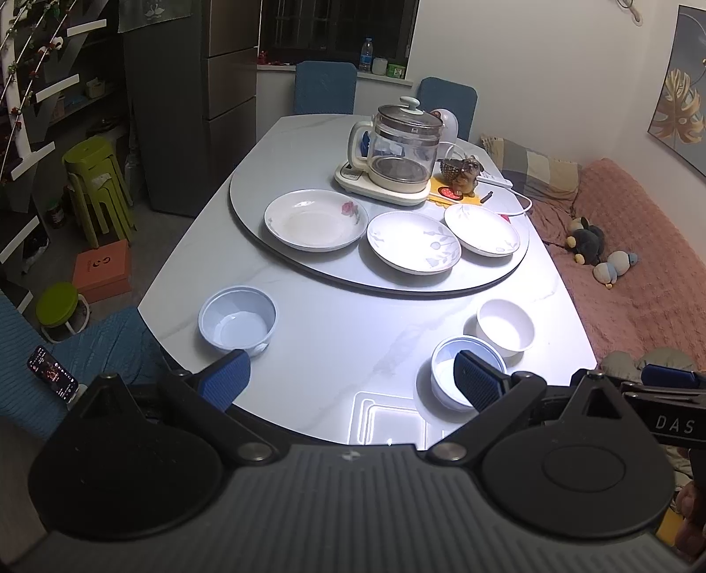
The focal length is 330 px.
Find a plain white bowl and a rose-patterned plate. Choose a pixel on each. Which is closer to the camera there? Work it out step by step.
Plain white bowl: at (238, 317), depth: about 51.1 cm
Rose-patterned plate: at (309, 219), depth: about 66.9 cm
Comparison: 51.1 < 66.9
Answer: plain white bowl
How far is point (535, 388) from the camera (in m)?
0.083
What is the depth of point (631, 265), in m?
1.233
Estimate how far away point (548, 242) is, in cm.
146.2
